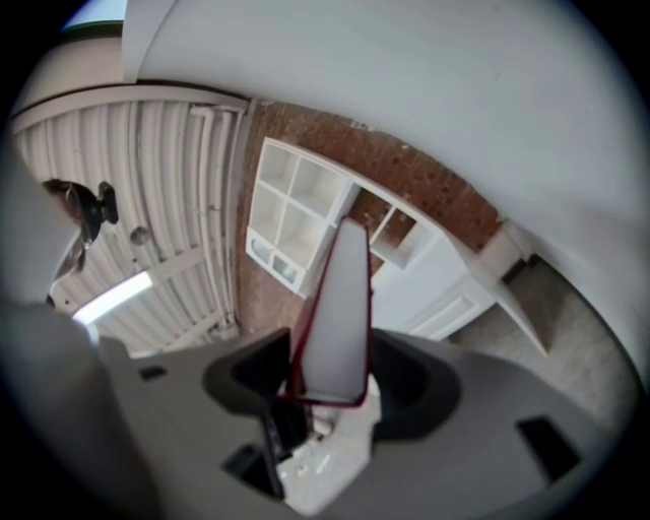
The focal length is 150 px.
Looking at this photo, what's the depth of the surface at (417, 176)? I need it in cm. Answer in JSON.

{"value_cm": 77.3}

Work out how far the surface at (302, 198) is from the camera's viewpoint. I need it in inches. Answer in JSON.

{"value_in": 36.9}

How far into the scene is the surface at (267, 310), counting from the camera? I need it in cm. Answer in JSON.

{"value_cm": 236.3}

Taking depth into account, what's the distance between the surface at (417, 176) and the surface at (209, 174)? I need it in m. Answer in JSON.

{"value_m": 1.716}

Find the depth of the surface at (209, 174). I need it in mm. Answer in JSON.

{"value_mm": 1130}

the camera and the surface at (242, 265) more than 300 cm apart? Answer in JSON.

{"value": false}

